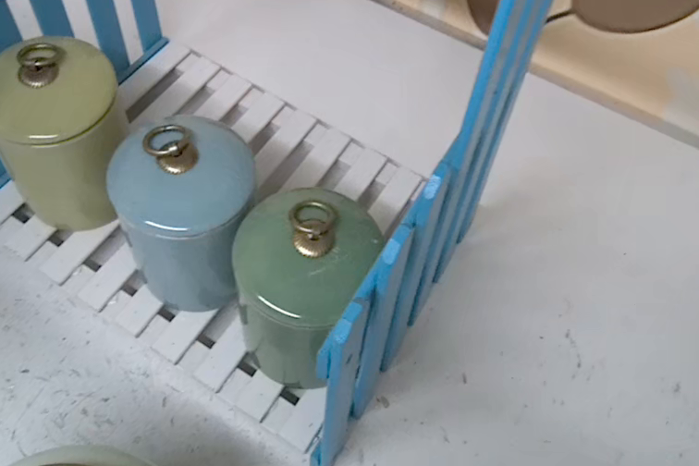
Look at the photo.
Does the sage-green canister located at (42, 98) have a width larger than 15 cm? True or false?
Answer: false
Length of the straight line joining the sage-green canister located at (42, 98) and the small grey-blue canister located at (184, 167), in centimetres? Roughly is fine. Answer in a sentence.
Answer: As the crow flies, the sage-green canister located at (42, 98) to the small grey-blue canister located at (184, 167) is 10 cm.
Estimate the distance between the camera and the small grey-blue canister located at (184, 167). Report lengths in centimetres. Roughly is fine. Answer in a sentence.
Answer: From the viewpoint of this photo, the small grey-blue canister located at (184, 167) is 33 cm away.
